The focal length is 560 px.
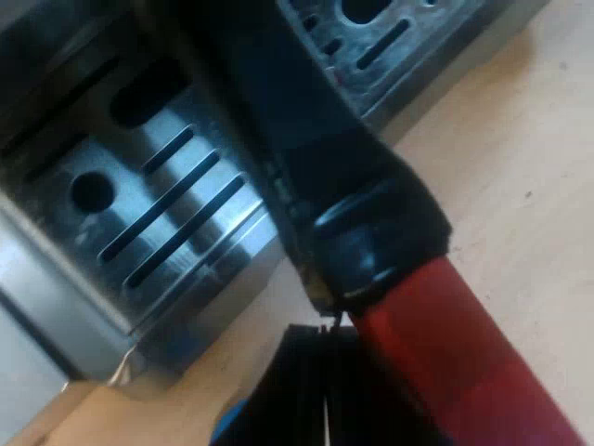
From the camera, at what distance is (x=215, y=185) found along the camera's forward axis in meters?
0.250

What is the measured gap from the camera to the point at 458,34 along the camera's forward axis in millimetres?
287

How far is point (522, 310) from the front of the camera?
0.308m

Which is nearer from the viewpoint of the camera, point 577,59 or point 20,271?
point 20,271

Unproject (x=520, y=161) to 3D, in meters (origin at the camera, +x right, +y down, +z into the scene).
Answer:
(0.125, -0.044, 0.329)

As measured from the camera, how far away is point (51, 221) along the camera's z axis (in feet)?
0.780

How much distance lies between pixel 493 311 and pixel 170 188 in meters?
0.183

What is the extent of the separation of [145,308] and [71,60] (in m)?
0.117

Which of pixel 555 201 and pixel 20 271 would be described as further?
pixel 555 201

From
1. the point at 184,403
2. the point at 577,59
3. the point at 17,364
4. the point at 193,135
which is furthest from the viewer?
the point at 577,59

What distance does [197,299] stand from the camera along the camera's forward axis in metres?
0.245

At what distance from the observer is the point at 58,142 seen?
0.246 metres

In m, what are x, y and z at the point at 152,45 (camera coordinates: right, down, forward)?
(-0.070, -0.088, 0.260)

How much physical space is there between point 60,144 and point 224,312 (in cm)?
10.8

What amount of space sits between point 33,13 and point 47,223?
0.295 ft

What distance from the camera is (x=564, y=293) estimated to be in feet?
1.027

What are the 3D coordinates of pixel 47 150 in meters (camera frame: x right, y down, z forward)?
(-0.111, -0.037, 0.244)

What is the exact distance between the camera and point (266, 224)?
251 mm

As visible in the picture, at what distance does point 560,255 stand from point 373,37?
6.29 inches

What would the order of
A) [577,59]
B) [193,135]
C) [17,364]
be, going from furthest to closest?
[577,59]
[193,135]
[17,364]

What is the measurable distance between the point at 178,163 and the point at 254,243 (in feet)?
0.160

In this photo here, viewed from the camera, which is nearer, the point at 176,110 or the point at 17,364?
the point at 17,364

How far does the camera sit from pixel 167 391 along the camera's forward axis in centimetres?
28.0
